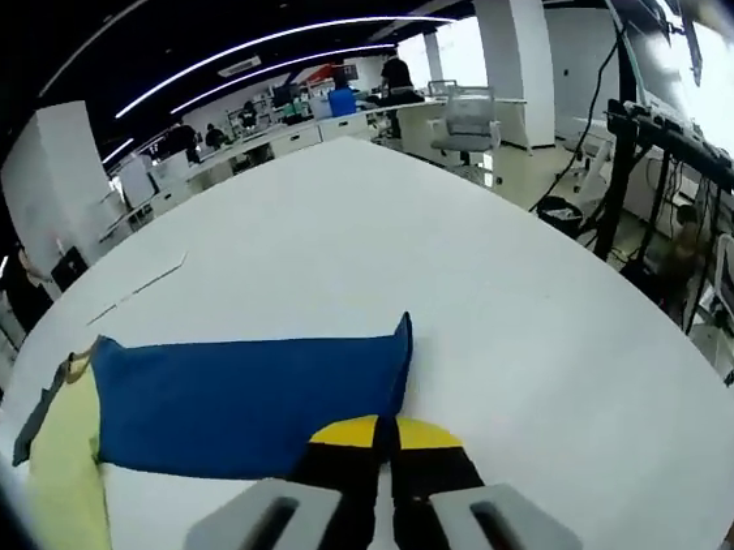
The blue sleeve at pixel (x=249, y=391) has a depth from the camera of 175 mm.
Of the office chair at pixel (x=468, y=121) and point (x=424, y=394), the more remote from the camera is the office chair at pixel (x=468, y=121).
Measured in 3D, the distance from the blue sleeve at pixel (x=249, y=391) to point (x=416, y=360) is 122 mm.
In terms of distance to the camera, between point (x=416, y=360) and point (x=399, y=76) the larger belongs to point (x=399, y=76).
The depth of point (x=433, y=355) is 174 mm.
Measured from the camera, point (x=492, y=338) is 172 mm away.
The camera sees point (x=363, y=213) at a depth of 365 mm.
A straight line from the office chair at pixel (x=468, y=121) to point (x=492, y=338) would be 2484 mm long.
